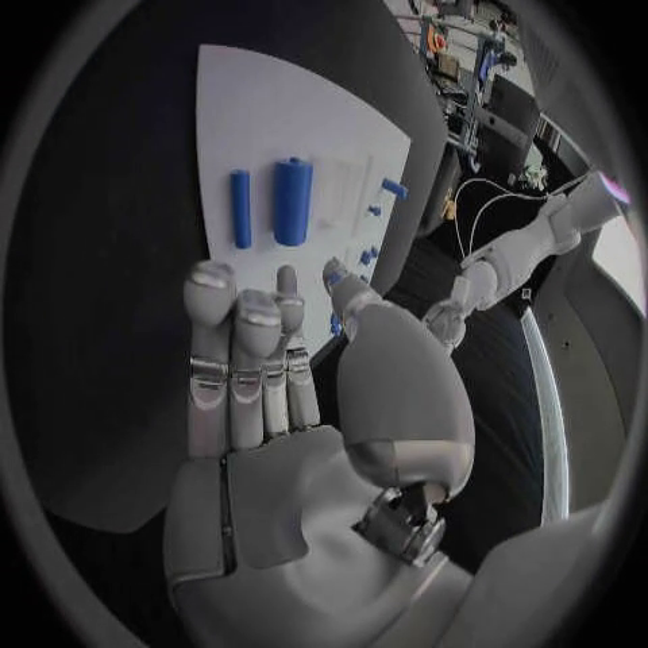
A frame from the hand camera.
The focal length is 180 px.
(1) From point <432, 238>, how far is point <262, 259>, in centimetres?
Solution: 319.9 cm.
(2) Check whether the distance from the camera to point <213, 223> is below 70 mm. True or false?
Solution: False.
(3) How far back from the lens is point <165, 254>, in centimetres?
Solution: 10.2 cm.
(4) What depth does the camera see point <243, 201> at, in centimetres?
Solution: 11.2 cm.
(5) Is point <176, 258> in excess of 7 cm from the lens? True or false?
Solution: True.
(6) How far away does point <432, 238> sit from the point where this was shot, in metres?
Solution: 2.504 m.
